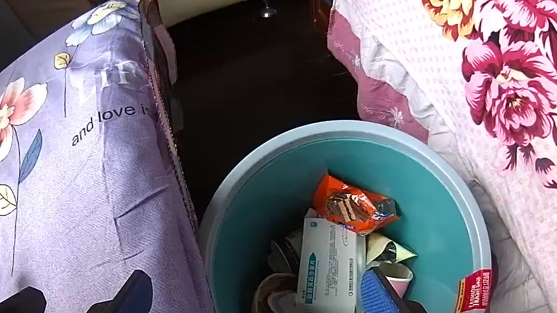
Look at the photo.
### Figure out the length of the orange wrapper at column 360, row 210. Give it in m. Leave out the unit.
0.090

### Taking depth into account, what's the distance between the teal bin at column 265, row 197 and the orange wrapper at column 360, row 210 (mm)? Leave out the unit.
101

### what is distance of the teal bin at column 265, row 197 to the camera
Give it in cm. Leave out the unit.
28.4

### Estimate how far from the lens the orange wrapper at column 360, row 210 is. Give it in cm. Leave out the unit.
29.8

